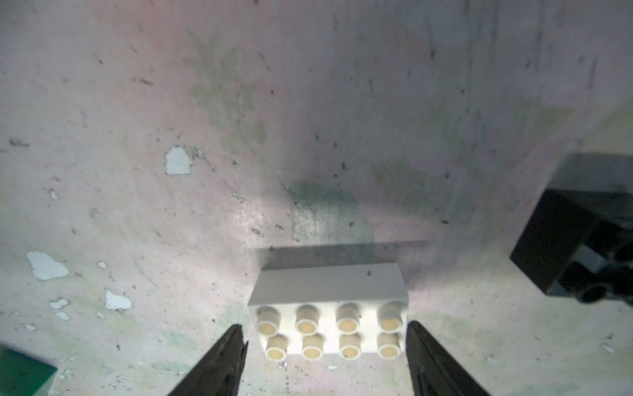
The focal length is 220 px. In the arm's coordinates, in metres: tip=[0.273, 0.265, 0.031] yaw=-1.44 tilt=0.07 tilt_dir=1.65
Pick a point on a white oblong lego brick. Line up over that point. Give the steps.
White oblong lego brick: at (329, 309)
Where the gripper would land: (321, 331)
Gap right in the image ≈ 0.003 m
Gap up in the image ≈ 0.014 m
Image right, in the arm's axes = (cos(yaw), sin(yaw)) = (cos(-1.44), sin(-1.44)) = (0.130, -0.991)
Image up, in the arm's axes = (-sin(yaw), cos(yaw)) = (0.991, 0.130)
Move = gap right × image right + gap up × image up = 0.003 × (0.130, -0.991) + 0.014 × (0.991, 0.130) = (0.014, -0.001) m
Target = tip + move = (0.273, 0.265) + (0.014, -0.001) = (0.287, 0.264) m
Distance to move = √(0.014² + (-0.001)²) = 0.014 m
Lined up before moving (within 0.02 m)? 0.014 < 0.02, so yes
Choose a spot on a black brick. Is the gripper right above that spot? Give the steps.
Black brick: at (575, 233)
Where the gripper would land: (321, 331)
Gap right in the image ≈ 0.083 m
Gap up in the image ≈ 0.049 m
Image right, in the arm's axes = (cos(yaw), sin(yaw)) = (cos(-1.44), sin(-1.44)) = (0.130, -0.991)
Image up, in the arm's axes = (-sin(yaw), cos(yaw)) = (0.991, 0.130)
Move = gap right × image right + gap up × image up = 0.083 × (0.130, -0.991) + 0.049 × (0.991, 0.130) = (0.059, -0.076) m
Target = tip + move = (0.273, 0.265) + (0.059, -0.076) = (0.332, 0.189) m
Distance to move = √(0.059² + (-0.076)²) = 0.096 m
Lined up (within 0.02 m)? 0.096 ≥ 0.02, so no
